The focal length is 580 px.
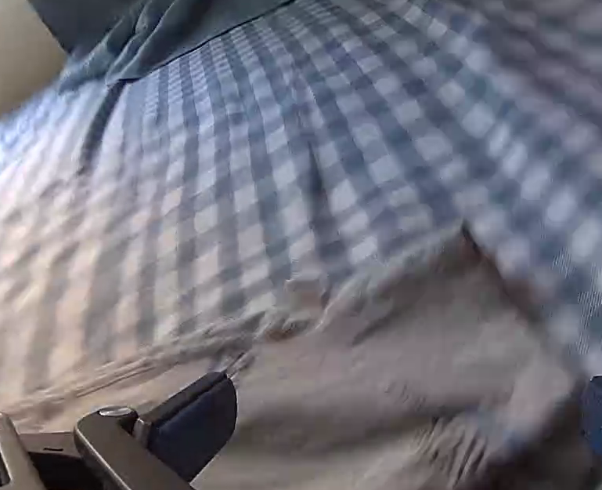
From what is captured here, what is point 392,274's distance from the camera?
0.263 m

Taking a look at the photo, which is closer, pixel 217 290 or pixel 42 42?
pixel 217 290

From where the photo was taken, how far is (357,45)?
47.8 centimetres

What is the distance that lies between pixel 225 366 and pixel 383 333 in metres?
0.081

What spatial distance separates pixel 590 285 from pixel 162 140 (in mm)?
424

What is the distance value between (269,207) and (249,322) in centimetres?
9.0

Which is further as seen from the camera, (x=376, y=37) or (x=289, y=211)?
(x=376, y=37)

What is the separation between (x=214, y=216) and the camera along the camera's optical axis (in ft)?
1.236

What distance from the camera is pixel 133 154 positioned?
1.774ft

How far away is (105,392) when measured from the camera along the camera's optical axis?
0.995 feet

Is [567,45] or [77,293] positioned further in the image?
[77,293]

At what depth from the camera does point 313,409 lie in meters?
0.229

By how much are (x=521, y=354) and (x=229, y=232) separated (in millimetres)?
205

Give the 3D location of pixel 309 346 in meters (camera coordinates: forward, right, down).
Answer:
(0.256, 0.003, 0.045)

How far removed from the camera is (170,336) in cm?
31.0

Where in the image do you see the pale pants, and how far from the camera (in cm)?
(372, 455), 20.0 cm

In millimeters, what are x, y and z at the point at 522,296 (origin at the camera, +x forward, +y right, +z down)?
(216, 86, 20)

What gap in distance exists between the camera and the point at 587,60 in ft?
0.985
